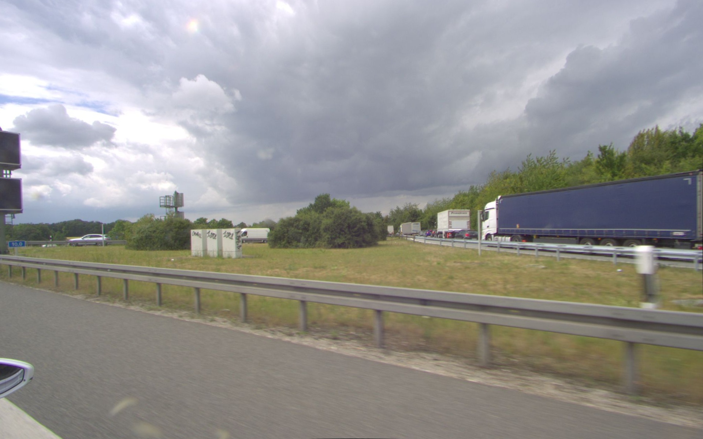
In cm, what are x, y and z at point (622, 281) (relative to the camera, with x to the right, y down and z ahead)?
(800, 156, 1062)

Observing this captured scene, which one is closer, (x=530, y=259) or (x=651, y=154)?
(x=530, y=259)

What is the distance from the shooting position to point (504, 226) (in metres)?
28.0

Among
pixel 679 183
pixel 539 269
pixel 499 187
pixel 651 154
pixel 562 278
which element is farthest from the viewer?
pixel 499 187

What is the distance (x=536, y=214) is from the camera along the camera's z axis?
24866 mm

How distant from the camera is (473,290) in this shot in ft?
32.3

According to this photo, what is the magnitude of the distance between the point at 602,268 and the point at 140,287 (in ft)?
51.0

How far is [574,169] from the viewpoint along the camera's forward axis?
3415 cm

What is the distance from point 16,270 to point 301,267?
36.9 feet

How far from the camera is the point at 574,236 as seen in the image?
22415mm

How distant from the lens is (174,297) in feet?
27.3

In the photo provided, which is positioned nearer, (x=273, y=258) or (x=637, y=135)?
(x=273, y=258)

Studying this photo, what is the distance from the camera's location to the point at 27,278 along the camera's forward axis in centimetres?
1172

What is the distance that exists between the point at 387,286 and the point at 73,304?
7628mm

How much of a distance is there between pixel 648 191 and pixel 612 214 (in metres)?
2.11

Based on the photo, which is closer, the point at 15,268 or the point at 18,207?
the point at 15,268

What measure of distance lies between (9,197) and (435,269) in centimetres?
2144

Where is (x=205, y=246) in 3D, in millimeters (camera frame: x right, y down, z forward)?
(-10031, 1305, 24700)

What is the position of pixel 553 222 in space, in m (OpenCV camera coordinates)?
(13.13, -0.25, 23.38)

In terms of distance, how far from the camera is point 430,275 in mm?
12455

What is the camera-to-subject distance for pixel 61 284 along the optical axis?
34.2 feet

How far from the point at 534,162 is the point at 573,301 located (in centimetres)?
4231

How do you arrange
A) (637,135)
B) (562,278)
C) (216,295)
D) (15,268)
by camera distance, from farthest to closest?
(637,135) > (15,268) > (562,278) > (216,295)
